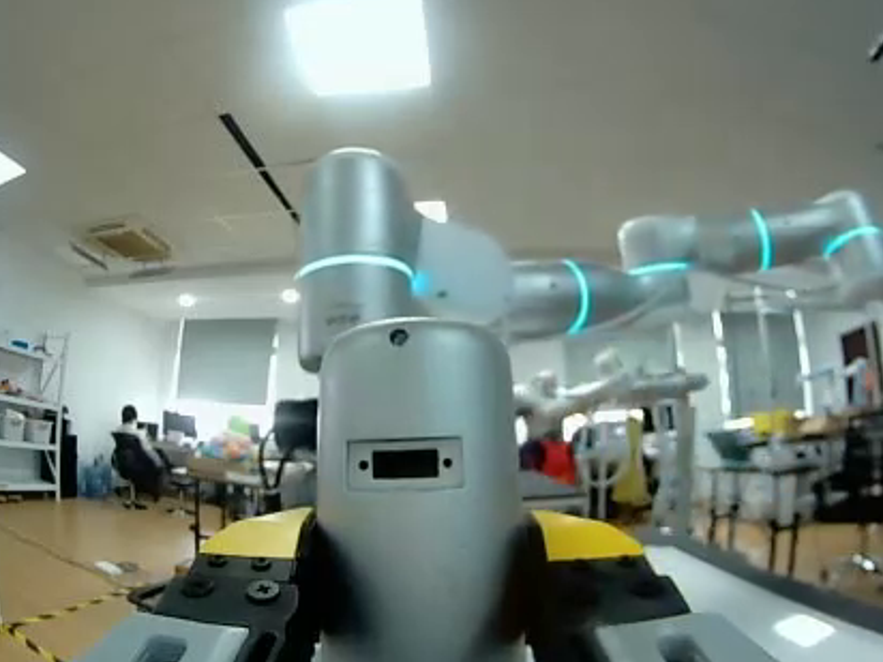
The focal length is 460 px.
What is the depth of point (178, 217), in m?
3.300
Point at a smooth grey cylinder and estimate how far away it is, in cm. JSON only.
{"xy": [361, 219], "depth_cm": 36.1}
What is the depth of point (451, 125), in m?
2.450
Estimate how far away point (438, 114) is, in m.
2.356
